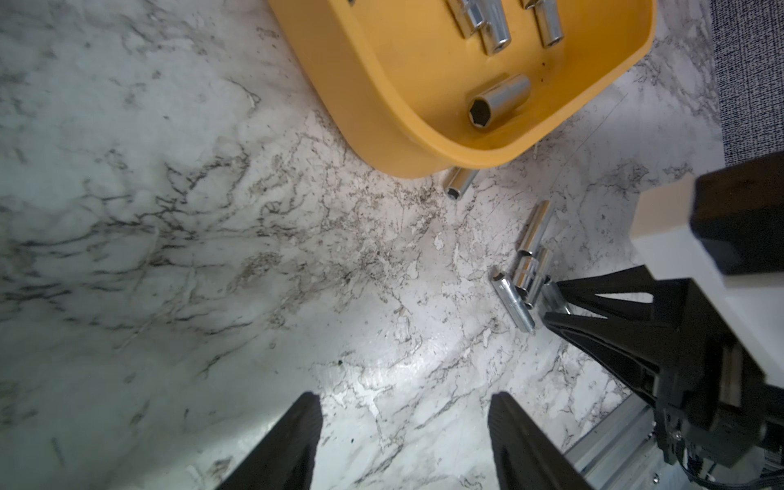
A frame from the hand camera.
How far left/right, up/down and in/out from the fingertips is the stray socket located at (460, 187) (cm)? Answer: right by 3.7, up by 4.5, forward by 10.1
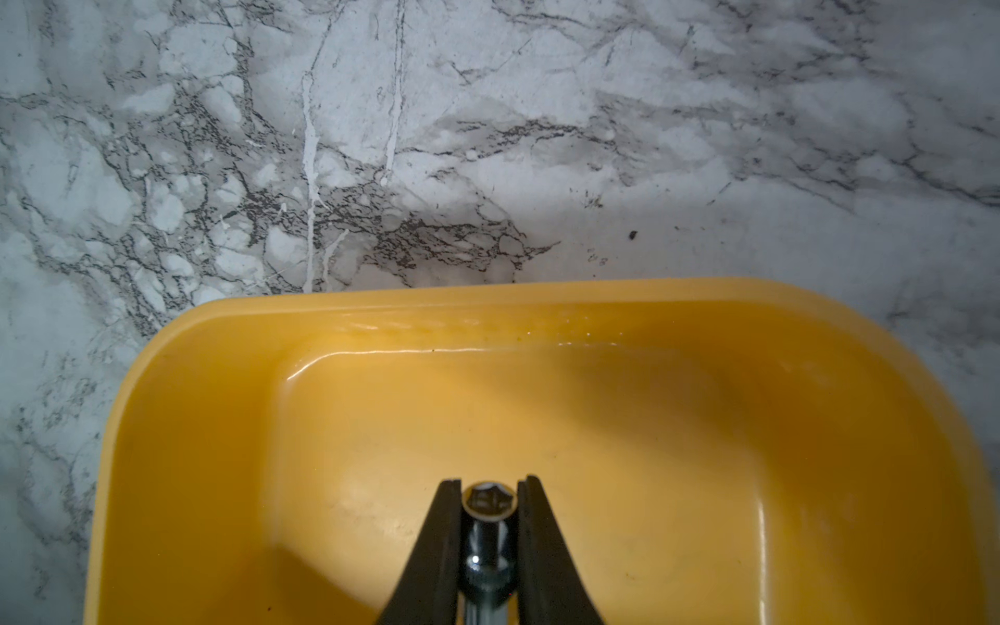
How far left/right, up/down and in/out from the fingertips is the shiny steel socket located at (489, 501) (cm)? Answer: left by 0.0, up by 1.7, back by 1.1
